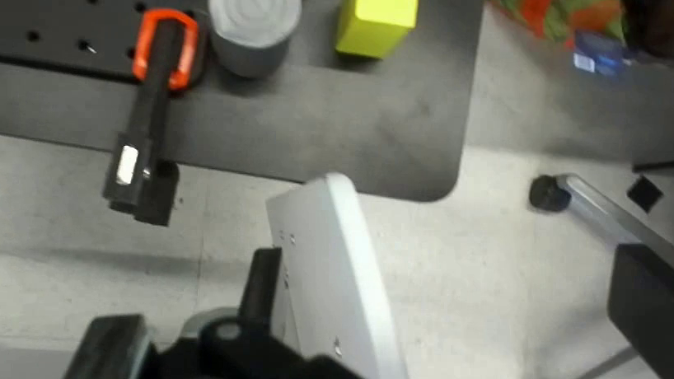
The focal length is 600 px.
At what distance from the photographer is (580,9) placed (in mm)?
1007

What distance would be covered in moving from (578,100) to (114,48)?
42.53 inches

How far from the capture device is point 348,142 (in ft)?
1.20

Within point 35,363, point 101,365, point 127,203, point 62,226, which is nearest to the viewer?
point 101,365

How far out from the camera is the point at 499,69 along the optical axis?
47.09 inches

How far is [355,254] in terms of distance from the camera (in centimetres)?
21.0

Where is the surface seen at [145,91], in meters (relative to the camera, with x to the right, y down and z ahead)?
(-0.098, -0.050, 0.313)

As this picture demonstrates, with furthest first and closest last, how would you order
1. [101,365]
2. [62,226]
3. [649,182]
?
[649,182]
[62,226]
[101,365]

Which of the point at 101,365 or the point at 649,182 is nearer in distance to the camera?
the point at 101,365

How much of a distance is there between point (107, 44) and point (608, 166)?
3.685 feet

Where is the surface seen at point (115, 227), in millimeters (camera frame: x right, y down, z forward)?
(-388, 68, 1064)

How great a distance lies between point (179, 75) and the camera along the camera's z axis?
325 mm

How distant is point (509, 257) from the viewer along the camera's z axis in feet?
3.89

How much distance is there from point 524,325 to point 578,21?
57.6 centimetres

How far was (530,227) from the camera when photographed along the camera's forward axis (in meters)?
1.20

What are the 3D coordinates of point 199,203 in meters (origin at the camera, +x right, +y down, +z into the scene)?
(-0.246, 0.026, 1.087)

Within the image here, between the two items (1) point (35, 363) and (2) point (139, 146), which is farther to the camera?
(1) point (35, 363)

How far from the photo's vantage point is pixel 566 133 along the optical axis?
1215 millimetres

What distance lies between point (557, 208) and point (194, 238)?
68.9 centimetres

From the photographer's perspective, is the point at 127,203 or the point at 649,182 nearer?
the point at 127,203

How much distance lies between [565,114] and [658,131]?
21.0 centimetres

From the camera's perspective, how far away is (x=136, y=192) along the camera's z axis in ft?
0.99

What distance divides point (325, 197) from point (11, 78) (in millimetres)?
211
